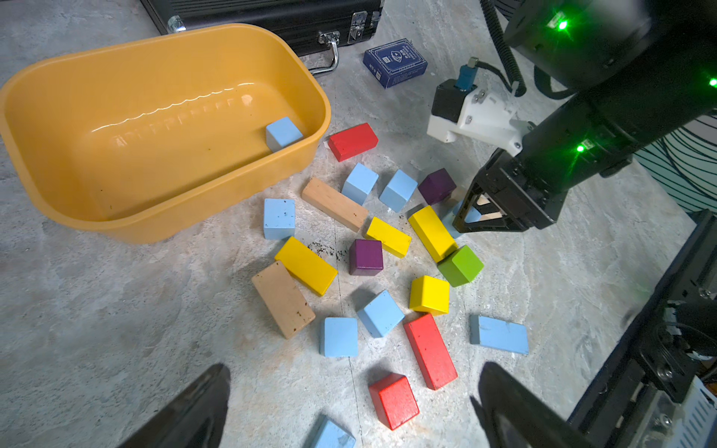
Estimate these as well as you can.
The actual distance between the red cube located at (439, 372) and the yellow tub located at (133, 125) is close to 15.6 in.
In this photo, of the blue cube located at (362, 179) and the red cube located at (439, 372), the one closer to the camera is the red cube.
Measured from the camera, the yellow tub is 10.6 in away.
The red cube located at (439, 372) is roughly 1.3 in across.
